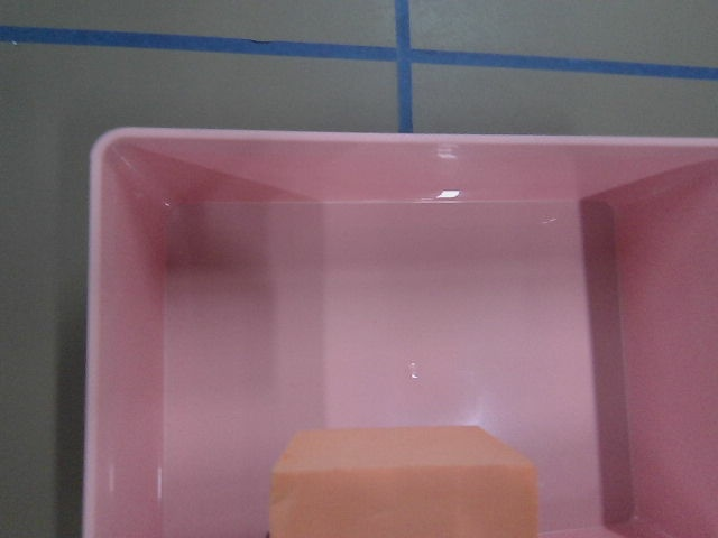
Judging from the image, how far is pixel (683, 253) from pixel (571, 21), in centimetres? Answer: Straight line: 18.6 centimetres.
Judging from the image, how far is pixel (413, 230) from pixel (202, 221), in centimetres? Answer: Straight line: 13.5 centimetres.
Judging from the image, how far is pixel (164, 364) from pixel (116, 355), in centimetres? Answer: Straight line: 7.5 centimetres.
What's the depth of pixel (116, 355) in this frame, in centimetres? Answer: It's roughly 24.2 centimetres from the lens.
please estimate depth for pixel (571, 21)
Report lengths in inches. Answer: Depth: 15.0 inches.
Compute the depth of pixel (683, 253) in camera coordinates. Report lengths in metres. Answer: Looks like 0.328 metres.
